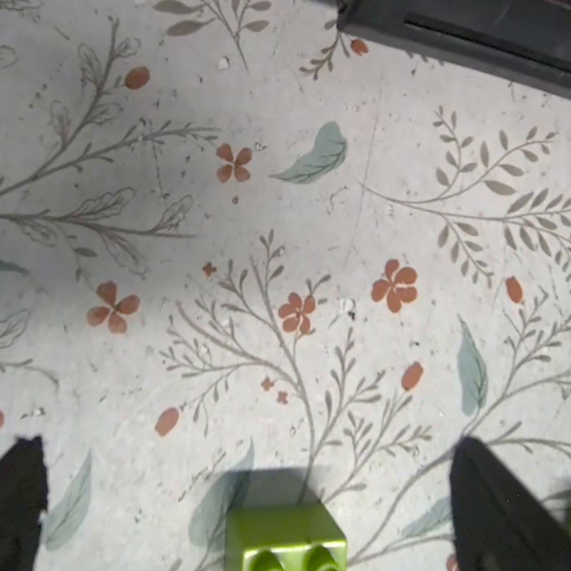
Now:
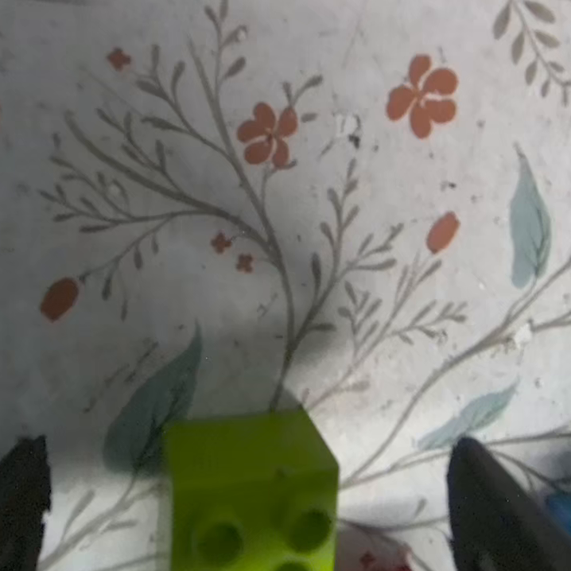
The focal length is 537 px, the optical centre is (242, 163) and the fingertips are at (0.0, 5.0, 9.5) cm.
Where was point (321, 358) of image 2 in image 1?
[333, 465]
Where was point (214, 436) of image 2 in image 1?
[262, 518]
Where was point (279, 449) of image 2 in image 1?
[307, 528]
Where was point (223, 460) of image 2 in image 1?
[269, 534]
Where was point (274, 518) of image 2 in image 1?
out of view
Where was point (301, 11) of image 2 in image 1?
[316, 236]
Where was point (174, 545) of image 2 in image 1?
out of view
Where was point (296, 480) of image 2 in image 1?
[319, 546]
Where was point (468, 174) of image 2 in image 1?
[427, 336]
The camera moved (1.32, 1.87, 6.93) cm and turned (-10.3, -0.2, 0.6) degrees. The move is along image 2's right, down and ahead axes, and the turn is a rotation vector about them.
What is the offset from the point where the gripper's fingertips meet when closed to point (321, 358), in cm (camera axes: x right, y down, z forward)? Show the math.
Same point in image 1: (333, 465)
Lens distortion: small, but non-square pixels can throw off triangulation
Depth ≈ 11.8 cm
Right of the camera ≈ 1.7 cm
Down from the camera ≈ 4.0 cm
Offset = (right, down, depth) - fingertips = (1.7, 4.0, 11.8) - (0.0, 5.0, 9.5) = (1.7, -1.0, 2.3) cm
Is that point where the fingertips would close? no
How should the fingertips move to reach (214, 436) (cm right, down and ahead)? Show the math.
Same point in image 1: (262, 518)
Lens distortion: small
Without the rotation = (262, 518) rotated by (10.3, 0.2, -0.6) degrees = (265, 393)
Disparity in x = 265 - 214 = 51 px
Pixels from centre = 265 - 242 = 23 px
Depth = (focal length * move right - pixels from centre * move ahead) / disparity = (537 * 1.32 - 23 * 6.93) / 51 = (708.84 - 159.39) / 51 = 549.45 / 51 = 10.8 cm
Right of the camera ≈ -0.6 cm
Down from the camera ≈ 5.2 cm
Offset = (right, down, depth) - fingertips = (-0.6, 5.2, 10.8) - (0.0, 5.0, 9.5) = (-0.6, 0.2, 1.3) cm
Is that point where the fingertips would close? maybe
